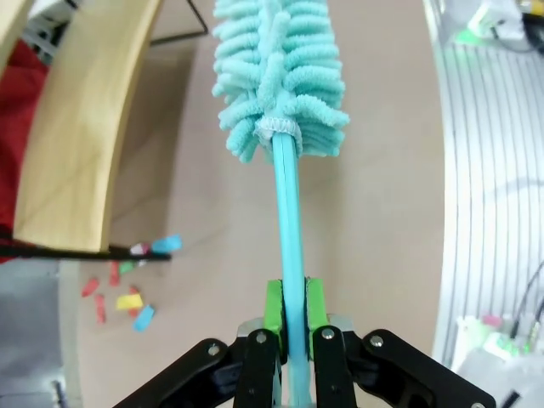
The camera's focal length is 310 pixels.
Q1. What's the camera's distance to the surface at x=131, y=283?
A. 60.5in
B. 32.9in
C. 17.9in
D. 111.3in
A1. C. 17.9in

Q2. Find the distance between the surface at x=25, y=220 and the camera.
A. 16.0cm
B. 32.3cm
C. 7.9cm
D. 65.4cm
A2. B. 32.3cm

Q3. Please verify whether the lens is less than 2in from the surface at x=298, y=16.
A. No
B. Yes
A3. A. No

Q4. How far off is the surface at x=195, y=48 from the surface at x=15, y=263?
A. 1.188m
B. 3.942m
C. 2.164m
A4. C. 2.164m

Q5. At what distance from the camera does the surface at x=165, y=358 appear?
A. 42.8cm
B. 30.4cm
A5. A. 42.8cm

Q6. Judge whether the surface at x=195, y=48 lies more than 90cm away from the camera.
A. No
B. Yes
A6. A. No

